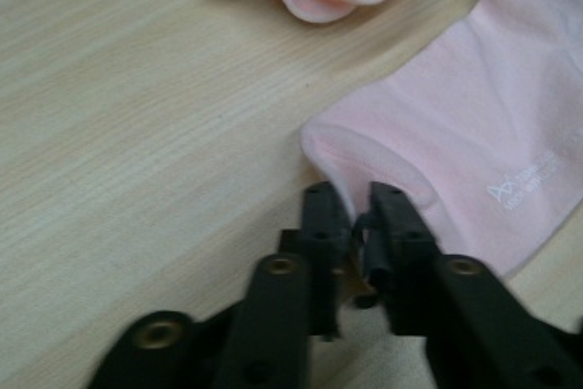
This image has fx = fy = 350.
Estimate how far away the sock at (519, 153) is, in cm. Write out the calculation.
Actual size: about 7.8 cm
Edges: (436, 40), (566, 216)
Size in pixels = sqrt((566 - 436)^2 + (216 - 40)^2) = 219 px
Distance from the camera = focal length * actual size / size in pixels = 350 * 7.8 / 219 = 12.5 cm
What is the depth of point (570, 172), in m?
0.12
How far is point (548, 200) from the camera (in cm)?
11.2
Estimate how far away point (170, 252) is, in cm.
10.8
